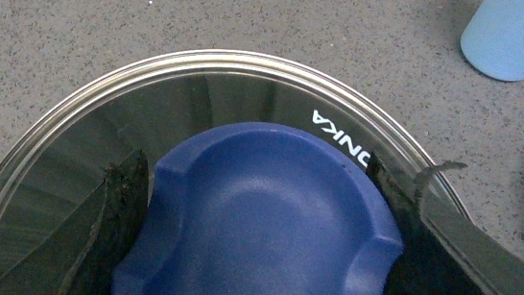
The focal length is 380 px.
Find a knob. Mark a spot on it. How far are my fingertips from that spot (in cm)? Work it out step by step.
Where the fingertips would meet: at (255, 165), depth ≈ 10.2 cm
Knob: at (260, 234), depth ≈ 8.3 cm
Forward = object depth − fingertip depth = 8.3 − 10.2 = -1.9 cm
Right of the fingertips ≈ -0.1 cm
Down from the fingertips ≈ 1.2 cm
Distance = √(forward² + right² + down²) = √((-1.9)² + (-0.1)² + 1.2²) = 2.2 cm
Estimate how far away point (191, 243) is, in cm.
7.9
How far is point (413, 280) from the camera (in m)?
0.078
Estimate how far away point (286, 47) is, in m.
0.298
